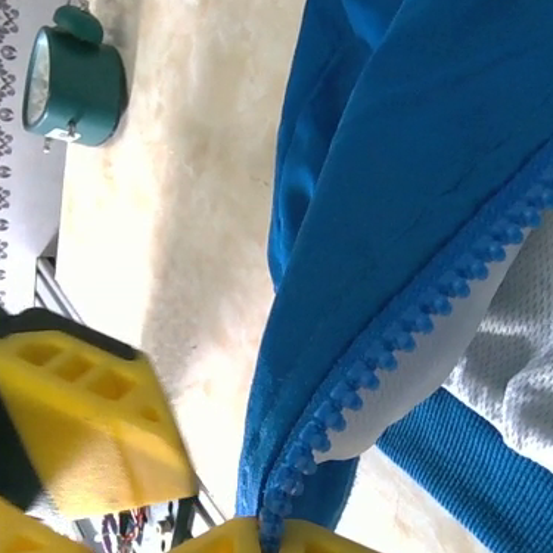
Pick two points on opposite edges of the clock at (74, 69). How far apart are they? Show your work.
Actual size ≈ 9.6 cm
Edge pixels: (74, 3), (74, 142)
Size in pixels = 142 − 3 = 139 px
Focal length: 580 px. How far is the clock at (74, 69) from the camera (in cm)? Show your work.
Distance from the camera = focal length × actual size / size in pixels = 580 × 9.6 / 139 = 40.1 cm
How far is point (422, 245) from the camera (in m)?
0.083
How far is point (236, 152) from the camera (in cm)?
31.7
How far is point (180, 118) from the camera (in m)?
0.368
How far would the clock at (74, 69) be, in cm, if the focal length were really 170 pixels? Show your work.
Distance from the camera = focal length × actual size / size in pixels = 170 × 9.6 / 139 = 11.7 cm
